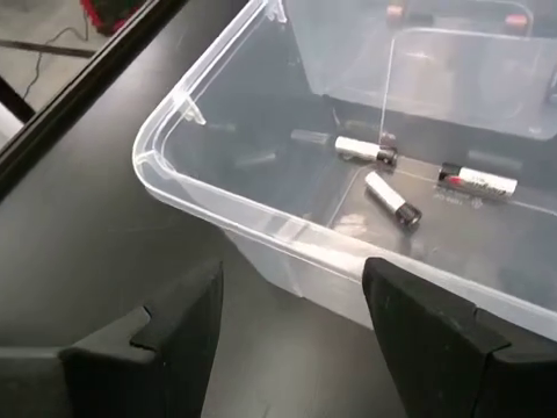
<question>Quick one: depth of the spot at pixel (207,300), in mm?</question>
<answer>85 millimetres</answer>
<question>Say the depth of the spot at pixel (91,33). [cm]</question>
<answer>210.4 centimetres</answer>
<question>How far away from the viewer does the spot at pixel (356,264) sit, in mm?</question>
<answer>138 millimetres</answer>
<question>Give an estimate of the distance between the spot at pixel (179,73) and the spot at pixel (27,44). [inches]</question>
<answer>92.0 inches</answer>
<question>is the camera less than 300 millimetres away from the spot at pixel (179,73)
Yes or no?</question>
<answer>no</answer>
